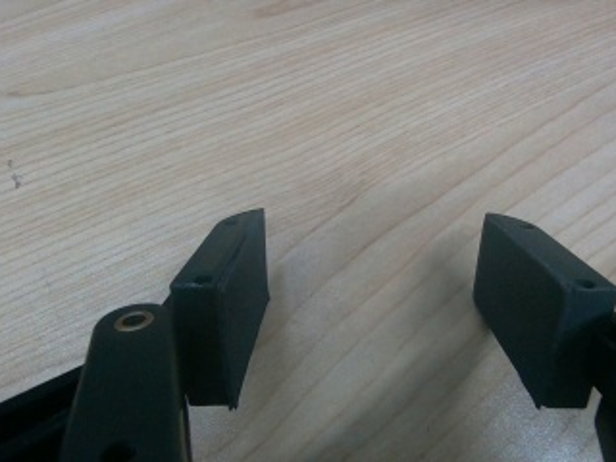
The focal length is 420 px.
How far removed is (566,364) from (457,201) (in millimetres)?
62

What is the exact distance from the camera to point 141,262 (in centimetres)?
11.5

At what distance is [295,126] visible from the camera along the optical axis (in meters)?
0.137

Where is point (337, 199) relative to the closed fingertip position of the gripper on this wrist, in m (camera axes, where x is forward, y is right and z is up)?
(0.010, -0.008, 0.017)

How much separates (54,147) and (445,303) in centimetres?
12.7

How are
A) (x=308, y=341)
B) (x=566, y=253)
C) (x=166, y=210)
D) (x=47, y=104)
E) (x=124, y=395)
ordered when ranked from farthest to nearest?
(x=47, y=104) → (x=166, y=210) → (x=308, y=341) → (x=566, y=253) → (x=124, y=395)

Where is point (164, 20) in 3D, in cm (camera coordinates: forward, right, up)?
(16.5, -5.5, 8.2)

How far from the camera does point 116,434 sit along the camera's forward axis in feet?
0.154

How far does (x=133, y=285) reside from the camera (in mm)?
112

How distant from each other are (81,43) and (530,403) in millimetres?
186

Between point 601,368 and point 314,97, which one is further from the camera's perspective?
point 314,97

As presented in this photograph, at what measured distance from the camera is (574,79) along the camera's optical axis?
0.469ft

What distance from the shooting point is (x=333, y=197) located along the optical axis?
0.404ft

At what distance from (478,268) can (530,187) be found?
3.9cm

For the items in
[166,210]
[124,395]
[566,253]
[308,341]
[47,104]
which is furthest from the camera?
[47,104]

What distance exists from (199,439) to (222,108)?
3.91 inches

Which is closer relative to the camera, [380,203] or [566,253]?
[566,253]

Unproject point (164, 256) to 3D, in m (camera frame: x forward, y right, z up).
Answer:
(0.116, -0.039, -0.007)

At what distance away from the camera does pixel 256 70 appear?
15.0 cm

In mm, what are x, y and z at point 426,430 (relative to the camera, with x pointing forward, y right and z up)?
(92, 27, -45)

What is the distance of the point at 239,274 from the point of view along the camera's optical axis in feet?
0.245

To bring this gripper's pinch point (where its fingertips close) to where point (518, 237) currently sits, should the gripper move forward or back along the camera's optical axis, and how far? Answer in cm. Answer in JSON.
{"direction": "back", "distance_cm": 3.4}

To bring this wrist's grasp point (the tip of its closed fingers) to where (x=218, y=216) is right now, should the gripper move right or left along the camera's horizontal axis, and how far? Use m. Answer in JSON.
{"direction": "left", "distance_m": 0.042}

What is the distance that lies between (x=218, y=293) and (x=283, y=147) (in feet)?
0.249

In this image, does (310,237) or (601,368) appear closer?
(601,368)

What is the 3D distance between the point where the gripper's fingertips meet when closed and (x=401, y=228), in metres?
0.013

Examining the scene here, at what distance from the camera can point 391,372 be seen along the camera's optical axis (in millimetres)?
98
